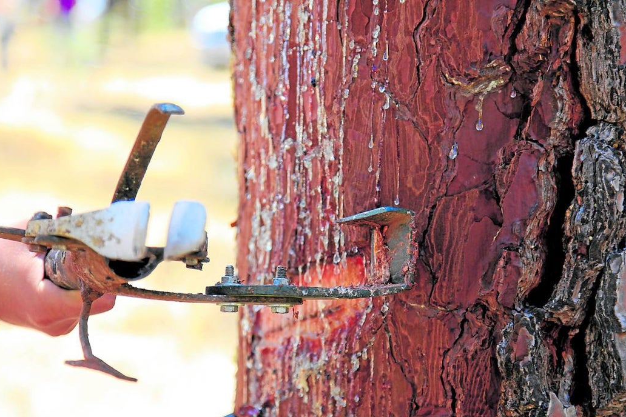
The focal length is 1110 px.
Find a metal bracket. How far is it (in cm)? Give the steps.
Pixel: (382, 239)
Edge pixels: (207, 294), (414, 241)
Span in the image = √((414 - 207)² + (294 - 241)²) = 214 px
Real span ≈ 16.8 cm
Depth = focal length × real span / span in the image = 1110 × 16.8 / 214 = 87.1 cm
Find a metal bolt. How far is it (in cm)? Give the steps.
Pixel: (229, 280)
Edge pixels: (228, 312), (229, 265)
Span in the image = √((229 - 228)² + (312 - 265)²) = 47 px
Real span ≈ 3.4 cm
Depth = focal length × real span / span in the image = 1110 × 3.4 / 47 = 80.3 cm
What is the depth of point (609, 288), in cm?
83.0
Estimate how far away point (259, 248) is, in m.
1.042
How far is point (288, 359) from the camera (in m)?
1.011
